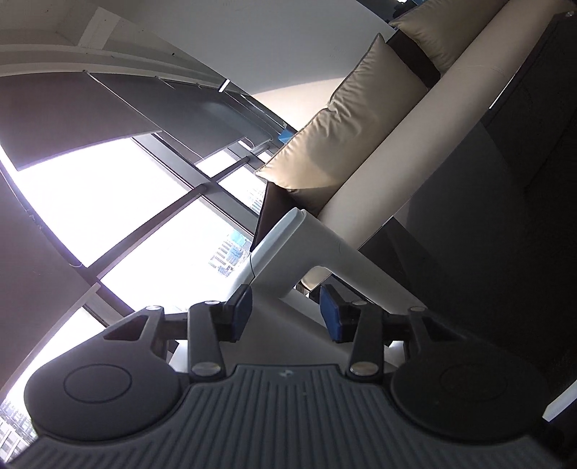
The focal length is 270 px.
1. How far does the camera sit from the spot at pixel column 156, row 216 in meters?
1.83 metres
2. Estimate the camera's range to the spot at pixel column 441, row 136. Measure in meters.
0.75 metres
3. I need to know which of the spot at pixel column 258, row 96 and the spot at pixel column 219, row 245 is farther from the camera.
the spot at pixel column 219, row 245
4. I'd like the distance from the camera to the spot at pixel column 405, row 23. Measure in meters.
1.04 metres
